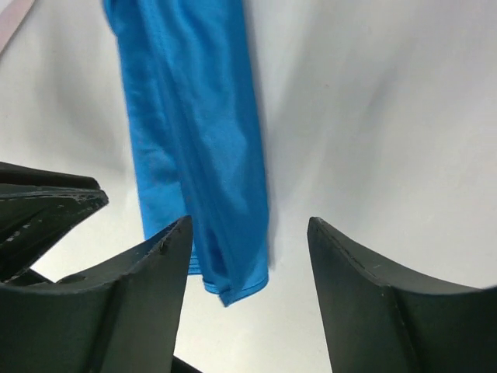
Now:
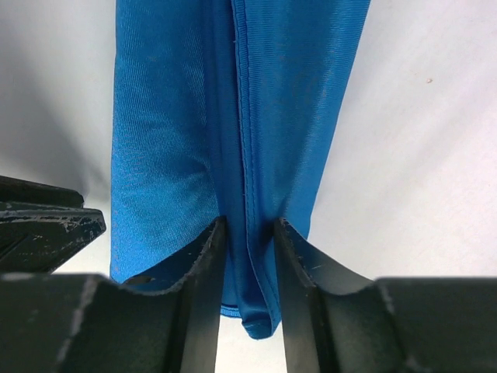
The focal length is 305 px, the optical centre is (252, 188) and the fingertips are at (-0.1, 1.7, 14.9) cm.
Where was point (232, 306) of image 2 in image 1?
[211, 283]
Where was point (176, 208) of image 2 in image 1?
[174, 203]
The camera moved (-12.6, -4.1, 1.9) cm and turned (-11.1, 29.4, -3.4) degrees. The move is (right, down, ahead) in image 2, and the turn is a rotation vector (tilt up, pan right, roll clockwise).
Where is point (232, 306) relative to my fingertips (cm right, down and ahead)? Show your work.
In image 1: (211, 283)
Lens distortion: small
With the camera's turn undone = (211, 283) rotated by (11.1, -29.4, 3.4) degrees = (23, 226)
Parallax in x = 23 - 232 = -209 px
Pixels from centre = 23 - 252 = -229 px
Depth = (focal length * move right - pixels from centre * move ahead) / parallax = (305 * (-12.6) - (-229) * 1.9) / (-209) = (-3843 - (-435.1)) / (-209) = -3407.9 / (-209) = 16.3 cm
Right of the camera = (x - centre x) * depth / focal length = (232 - 252) * 16.3 / 305 = -1.1 cm
Down from the camera = (y - centre y) * depth / focal length = (306 - 188) * 16.3 / 305 = 6.3 cm
From the fingertips = (right, down, depth) - fingertips = (-1.1, 6.3, 16.3) - (-0.1, 1.7, 14.9) = (-1.0, 4.6, 1.4) cm
If I closed now, would that point be between the fingertips? no
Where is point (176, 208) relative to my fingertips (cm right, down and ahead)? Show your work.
In image 1: (174, 203)
Lens distortion: small
With the camera's turn undone = (174, 203) rotated by (11.1, -29.4, 3.4) degrees = (-42, 125)
Parallax in x = -42 - 176 = -218 px
Pixels from centre = -42 - 252 = -294 px
Depth = (focal length * move right - pixels from centre * move ahead) / parallax = (305 * (-12.6) - (-294) * 1.9) / (-218) = (-3843 - (-558.6)) / (-218) = -3284.4 / (-218) = 15.1 cm
Right of the camera = (x - centre x) * depth / focal length = (176 - 252) * 15.1 / 305 = -3.8 cm
Down from the camera = (y - centre y) * depth / focal length = (208 - 188) * 15.1 / 305 = 1.0 cm
From the fingertips = (right, down, depth) - fingertips = (-3.8, 1.0, 15.1) - (-0.1, 1.7, 14.9) = (-3.7, -0.7, 0.2) cm
If I closed now, would that point be between the fingertips? maybe
